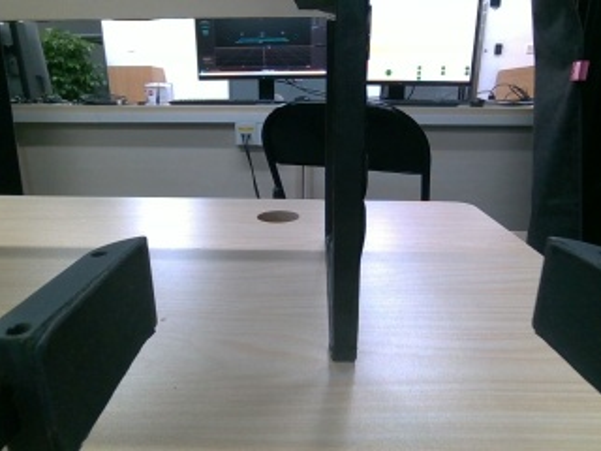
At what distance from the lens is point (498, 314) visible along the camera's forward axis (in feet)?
0.966

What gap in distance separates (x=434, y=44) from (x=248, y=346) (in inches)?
68.70

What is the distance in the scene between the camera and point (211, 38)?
1806 mm

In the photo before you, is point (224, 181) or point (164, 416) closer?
point (164, 416)

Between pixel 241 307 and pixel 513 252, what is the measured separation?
281 millimetres

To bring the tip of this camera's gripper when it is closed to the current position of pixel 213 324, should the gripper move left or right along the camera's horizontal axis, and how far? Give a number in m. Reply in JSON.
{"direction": "left", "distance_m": 0.070}

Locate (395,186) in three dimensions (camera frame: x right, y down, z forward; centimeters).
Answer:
(35.8, -14.6, 154.5)

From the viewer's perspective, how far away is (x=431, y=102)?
1573mm

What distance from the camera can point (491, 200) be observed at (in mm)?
1546

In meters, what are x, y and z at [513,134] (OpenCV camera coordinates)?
(0.772, -0.331, 1.467)

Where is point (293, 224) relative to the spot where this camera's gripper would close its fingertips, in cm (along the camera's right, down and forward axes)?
(-1.8, -0.8, 38.1)

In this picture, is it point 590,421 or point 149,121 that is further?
point 149,121

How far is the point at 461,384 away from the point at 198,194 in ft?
5.078

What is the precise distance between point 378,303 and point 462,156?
4.457ft

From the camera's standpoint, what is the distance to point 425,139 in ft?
3.127

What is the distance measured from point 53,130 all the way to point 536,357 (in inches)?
70.99

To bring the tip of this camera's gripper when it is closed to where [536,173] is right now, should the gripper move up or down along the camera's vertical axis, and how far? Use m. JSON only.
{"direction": "up", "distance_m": 0.170}

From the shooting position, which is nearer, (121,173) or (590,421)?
(590,421)

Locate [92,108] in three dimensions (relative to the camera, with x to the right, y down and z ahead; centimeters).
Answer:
(-77.8, -44.1, 153.6)

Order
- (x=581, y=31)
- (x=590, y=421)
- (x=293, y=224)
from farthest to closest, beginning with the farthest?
(x=581, y=31) → (x=293, y=224) → (x=590, y=421)

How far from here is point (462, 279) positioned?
0.351 meters

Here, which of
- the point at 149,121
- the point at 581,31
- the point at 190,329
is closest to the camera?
the point at 190,329

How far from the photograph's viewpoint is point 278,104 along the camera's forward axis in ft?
5.770

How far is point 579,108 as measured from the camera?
1.151 meters

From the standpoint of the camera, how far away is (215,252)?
40.4 centimetres

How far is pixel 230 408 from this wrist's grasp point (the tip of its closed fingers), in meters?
0.133

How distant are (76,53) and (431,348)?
445.3 cm
